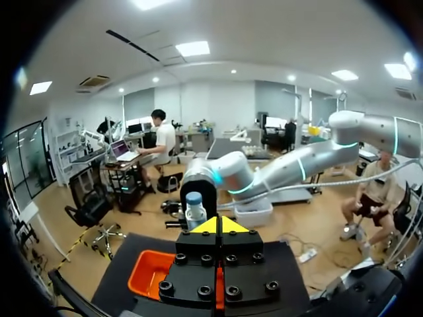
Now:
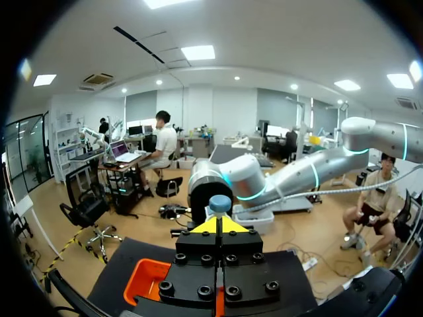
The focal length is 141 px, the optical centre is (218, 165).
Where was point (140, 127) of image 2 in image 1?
[139, 124]
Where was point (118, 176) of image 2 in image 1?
[120, 175]
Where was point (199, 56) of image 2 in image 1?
[195, 52]
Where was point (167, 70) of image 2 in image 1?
[163, 67]
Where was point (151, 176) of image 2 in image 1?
[152, 172]
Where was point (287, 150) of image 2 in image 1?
[287, 141]
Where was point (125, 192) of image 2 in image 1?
[127, 190]
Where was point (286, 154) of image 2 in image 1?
[285, 145]
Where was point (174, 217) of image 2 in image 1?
[176, 212]
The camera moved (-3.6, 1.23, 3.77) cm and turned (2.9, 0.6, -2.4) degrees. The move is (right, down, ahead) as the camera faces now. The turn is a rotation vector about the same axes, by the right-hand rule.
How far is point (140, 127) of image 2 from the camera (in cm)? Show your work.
Match in image 1: (139, 124)
Lens distortion: too large to triangulate
Depth ≈ 471.2 cm
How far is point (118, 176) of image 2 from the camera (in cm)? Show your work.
Match in image 1: (120, 175)
Lens distortion: too large to triangulate
Depth ≈ 197.8 cm
